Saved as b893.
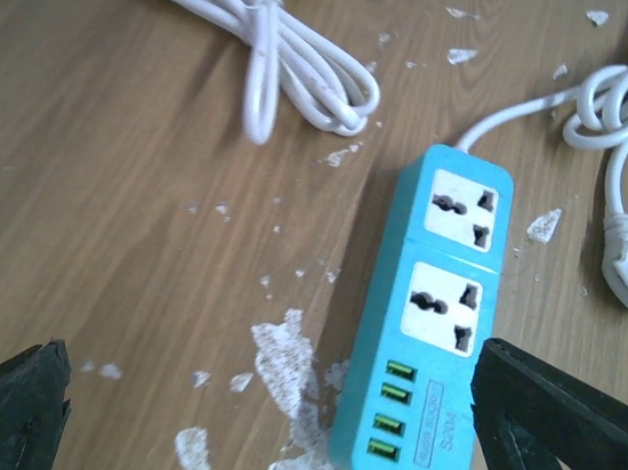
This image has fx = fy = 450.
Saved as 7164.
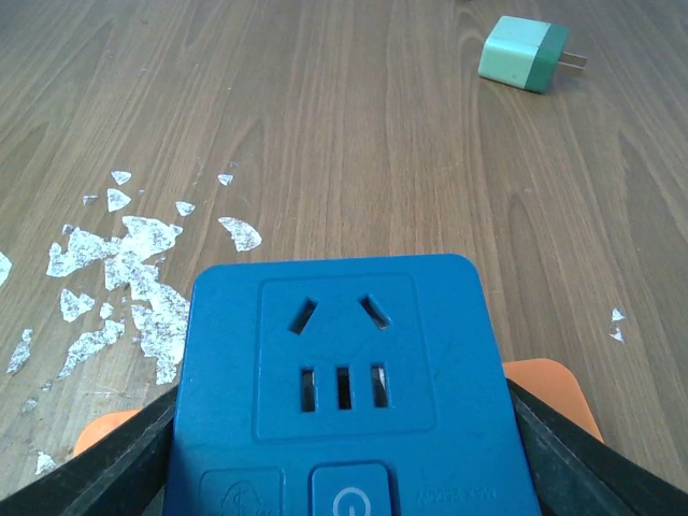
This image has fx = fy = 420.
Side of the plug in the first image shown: right.
